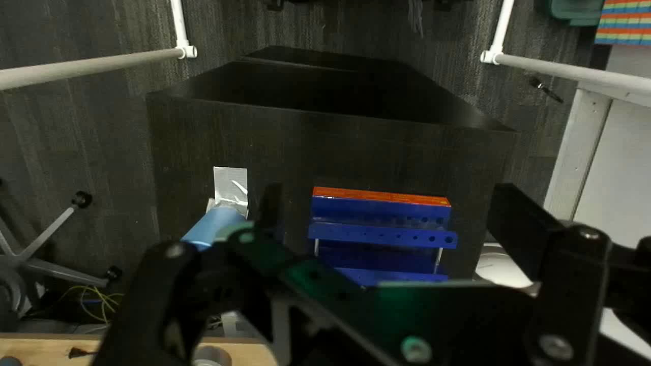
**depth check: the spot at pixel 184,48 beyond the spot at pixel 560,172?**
no

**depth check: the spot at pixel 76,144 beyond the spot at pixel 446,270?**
yes

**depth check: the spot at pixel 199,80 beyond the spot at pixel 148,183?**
no

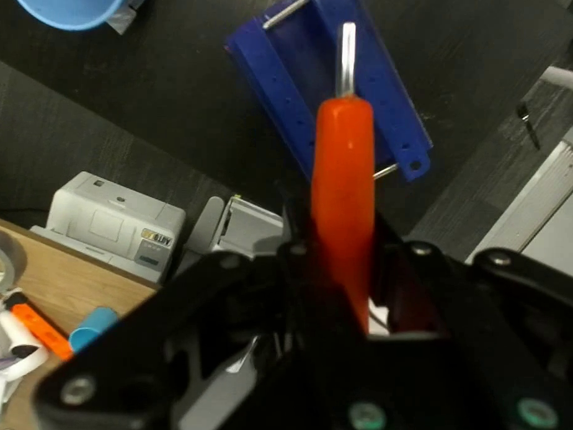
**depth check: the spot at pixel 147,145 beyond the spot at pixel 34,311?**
yes

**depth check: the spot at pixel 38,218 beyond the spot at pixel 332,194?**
yes

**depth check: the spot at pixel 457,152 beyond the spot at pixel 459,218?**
no

